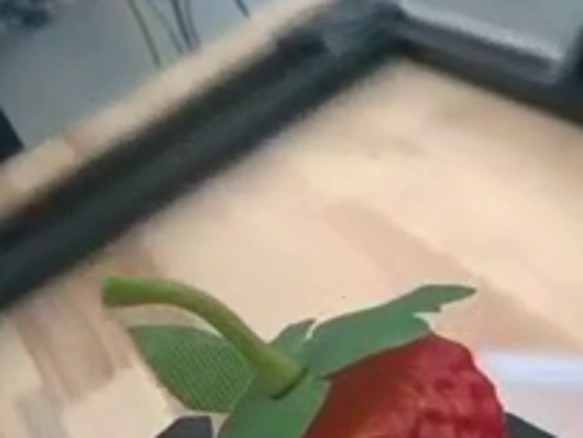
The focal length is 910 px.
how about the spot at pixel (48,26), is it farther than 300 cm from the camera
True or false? True.
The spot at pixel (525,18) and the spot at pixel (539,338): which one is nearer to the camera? The spot at pixel (539,338).
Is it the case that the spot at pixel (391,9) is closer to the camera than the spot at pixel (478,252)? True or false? False.
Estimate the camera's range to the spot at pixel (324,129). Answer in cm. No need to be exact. 52 cm.
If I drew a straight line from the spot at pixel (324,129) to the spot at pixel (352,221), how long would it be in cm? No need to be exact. 10 cm.
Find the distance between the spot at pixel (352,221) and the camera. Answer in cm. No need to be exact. 44 cm.
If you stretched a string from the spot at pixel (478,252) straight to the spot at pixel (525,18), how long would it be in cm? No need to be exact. 215 cm.
